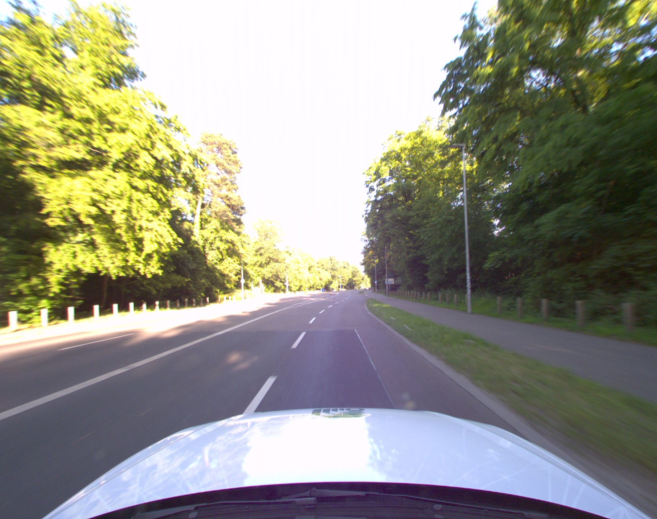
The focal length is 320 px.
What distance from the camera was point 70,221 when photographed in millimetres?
18500

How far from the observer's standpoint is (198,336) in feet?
34.8

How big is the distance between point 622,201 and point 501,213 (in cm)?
549

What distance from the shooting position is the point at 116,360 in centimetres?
718

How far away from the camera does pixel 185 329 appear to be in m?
12.8

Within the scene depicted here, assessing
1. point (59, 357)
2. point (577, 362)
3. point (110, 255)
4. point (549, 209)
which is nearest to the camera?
point (577, 362)

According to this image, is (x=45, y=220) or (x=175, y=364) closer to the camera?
(x=175, y=364)

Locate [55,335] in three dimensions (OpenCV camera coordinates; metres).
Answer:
(-9.71, 2.72, 11.49)

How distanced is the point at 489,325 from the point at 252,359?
28.5 feet

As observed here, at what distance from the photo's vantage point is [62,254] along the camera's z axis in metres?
17.2

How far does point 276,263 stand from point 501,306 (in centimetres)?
6316

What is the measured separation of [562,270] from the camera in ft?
42.1

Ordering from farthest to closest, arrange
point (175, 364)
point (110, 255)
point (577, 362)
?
point (110, 255) > point (175, 364) > point (577, 362)

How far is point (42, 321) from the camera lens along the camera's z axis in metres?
16.3

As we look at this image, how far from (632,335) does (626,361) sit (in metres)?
2.96

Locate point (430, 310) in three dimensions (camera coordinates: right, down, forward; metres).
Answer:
(6.07, 3.02, 18.93)

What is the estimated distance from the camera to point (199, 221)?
130ft

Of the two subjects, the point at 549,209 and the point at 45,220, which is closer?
the point at 549,209

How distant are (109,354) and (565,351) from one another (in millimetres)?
10575

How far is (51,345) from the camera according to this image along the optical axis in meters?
9.26

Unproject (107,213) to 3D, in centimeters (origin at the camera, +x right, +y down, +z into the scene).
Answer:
(-1079, -217, 1620)

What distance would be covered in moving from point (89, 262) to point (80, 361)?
43.1ft

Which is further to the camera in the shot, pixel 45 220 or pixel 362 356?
pixel 45 220
